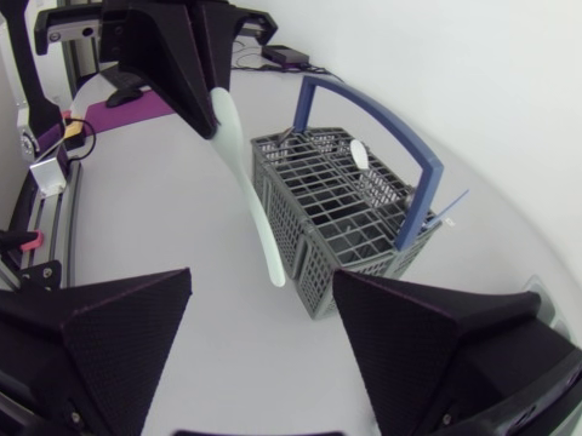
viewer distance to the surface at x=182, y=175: 46.7 centimeters
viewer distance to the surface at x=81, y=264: 30.8 centimeters
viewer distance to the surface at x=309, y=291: 30.1 centimeters
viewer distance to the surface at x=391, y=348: 6.5 centimeters
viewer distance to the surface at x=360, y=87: 90.3 centimeters
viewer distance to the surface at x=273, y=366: 26.8 centimeters
